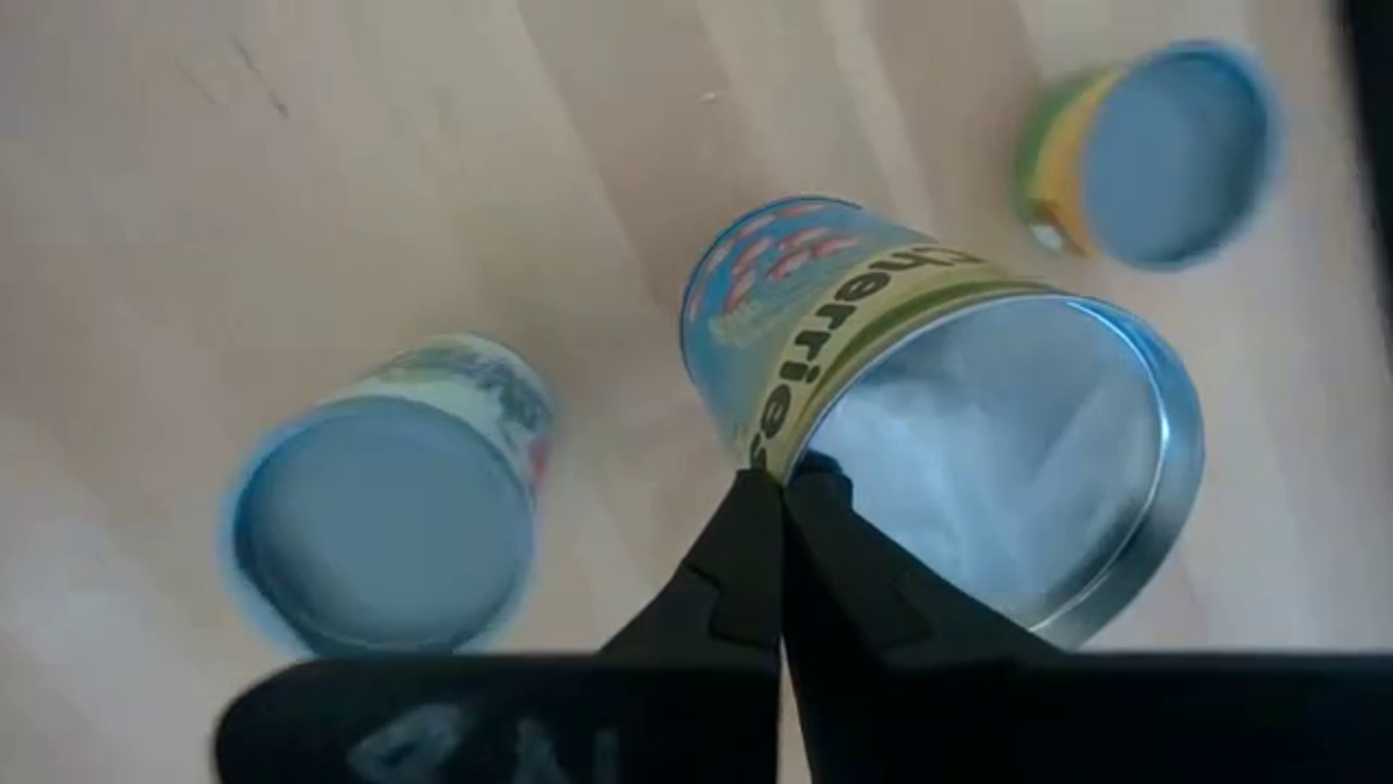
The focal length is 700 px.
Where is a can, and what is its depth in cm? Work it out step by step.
Pixel: (379, 510)
Edges: (229, 494), (534, 494)
Span in the image = 534 - 229 = 305 px
True span ≈ 6.3 cm
Distance = focal length · true span / span in the image = 700 · 6.3 / 305 = 14.5 cm
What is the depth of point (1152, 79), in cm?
19.8
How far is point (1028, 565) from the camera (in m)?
0.126
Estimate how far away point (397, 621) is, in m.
0.157
